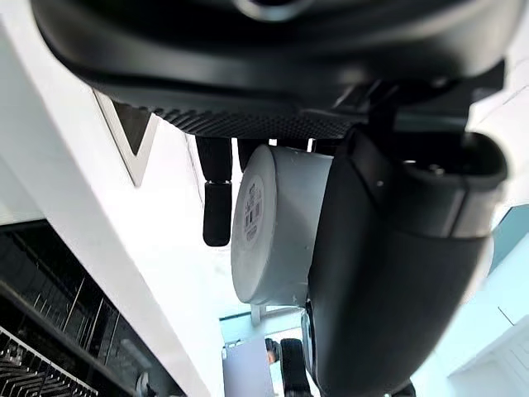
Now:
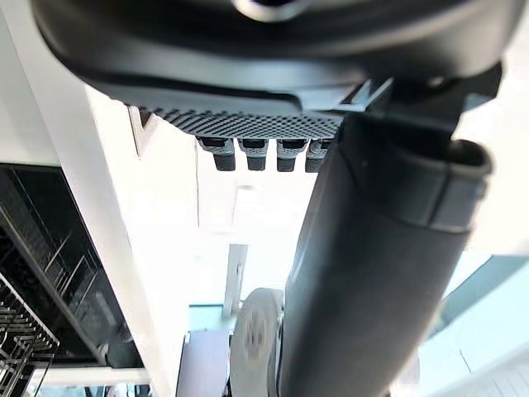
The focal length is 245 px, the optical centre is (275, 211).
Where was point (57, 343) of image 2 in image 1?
[95, 393]
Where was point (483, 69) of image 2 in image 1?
on the gripper
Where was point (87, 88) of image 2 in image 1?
[49, 116]
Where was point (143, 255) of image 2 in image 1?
[162, 292]
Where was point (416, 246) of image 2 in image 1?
on the gripper
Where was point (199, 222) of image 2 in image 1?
hidden
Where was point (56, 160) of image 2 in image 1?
[39, 212]
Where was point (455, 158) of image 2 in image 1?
on the gripper
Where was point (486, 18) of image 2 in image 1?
on the gripper
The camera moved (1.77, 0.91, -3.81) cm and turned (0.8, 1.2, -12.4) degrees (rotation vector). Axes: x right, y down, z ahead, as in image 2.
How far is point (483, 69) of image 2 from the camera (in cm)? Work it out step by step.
Same point in image 1: it moves with the camera, so can't triangulate
Depth ≈ 4.2 cm
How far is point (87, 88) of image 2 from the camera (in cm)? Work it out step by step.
Same point in image 1: (49, 116)
Lens distortion: small
Corrected for the turn = (49, 116) rotated by (-0.8, -1.2, 12.4) degrees = (67, 71)
Parallax in x = 67 − 87 = -20 px
Pixels from centre = 67 − 275 = -208 px
Depth = (focal length × move right − pixels from centre × move ahead) ÷ parallax = (245 × 1.77 − (-208) × (-3.81)) ÷ (-20) = (433.65 − 792.48) ÷ (-20) = -358.83 ÷ (-20) = 17.9 cm
